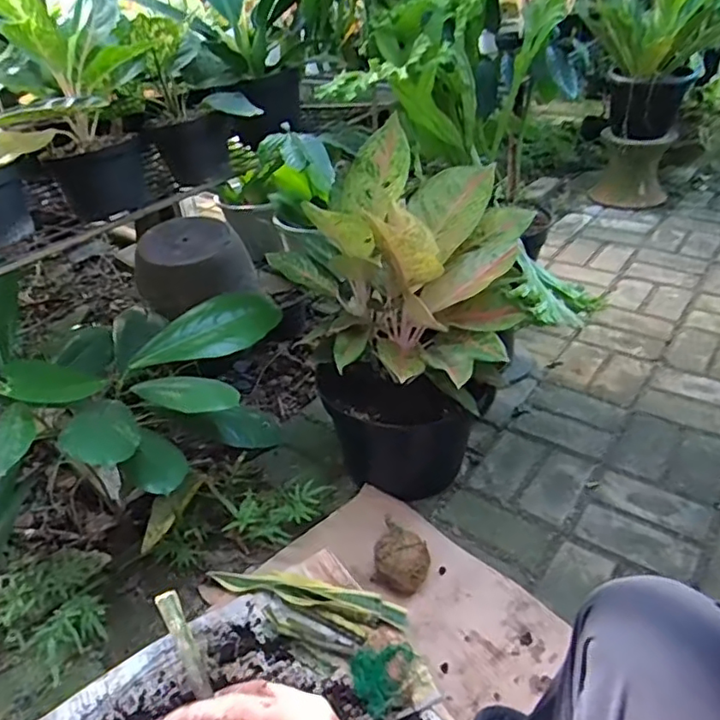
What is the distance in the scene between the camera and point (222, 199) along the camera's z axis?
195.6cm

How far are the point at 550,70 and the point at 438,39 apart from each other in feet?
0.739

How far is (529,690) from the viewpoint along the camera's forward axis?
86.2 centimetres

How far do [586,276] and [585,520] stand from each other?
3.353ft

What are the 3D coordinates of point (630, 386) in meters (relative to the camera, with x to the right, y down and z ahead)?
(0.632, 0.062, 1.443)

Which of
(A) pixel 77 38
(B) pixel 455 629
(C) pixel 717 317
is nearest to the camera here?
(A) pixel 77 38

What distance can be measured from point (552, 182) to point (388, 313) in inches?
67.19

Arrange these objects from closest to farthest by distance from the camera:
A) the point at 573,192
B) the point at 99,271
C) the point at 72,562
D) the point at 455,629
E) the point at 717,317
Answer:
the point at 455,629 < the point at 72,562 < the point at 717,317 < the point at 99,271 < the point at 573,192

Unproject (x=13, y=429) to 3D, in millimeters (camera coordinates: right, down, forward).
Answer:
(-488, 97, 819)

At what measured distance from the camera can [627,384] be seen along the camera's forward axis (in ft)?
4.752

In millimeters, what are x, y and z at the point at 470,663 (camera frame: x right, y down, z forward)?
(161, 448, 902)

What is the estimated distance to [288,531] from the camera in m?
1.069

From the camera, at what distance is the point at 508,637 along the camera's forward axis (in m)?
0.927

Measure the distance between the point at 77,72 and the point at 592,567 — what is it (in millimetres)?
1117

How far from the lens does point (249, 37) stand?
109.7 centimetres

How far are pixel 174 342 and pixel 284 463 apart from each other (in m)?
0.364

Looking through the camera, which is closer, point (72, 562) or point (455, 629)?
point (455, 629)

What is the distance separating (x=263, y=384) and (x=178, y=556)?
1.839 feet

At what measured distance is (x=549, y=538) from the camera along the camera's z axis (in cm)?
108.5

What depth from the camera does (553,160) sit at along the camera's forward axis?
272.4 cm

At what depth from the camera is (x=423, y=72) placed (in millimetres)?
975

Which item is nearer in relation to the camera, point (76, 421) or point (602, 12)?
point (76, 421)

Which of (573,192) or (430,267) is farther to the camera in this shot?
(573,192)
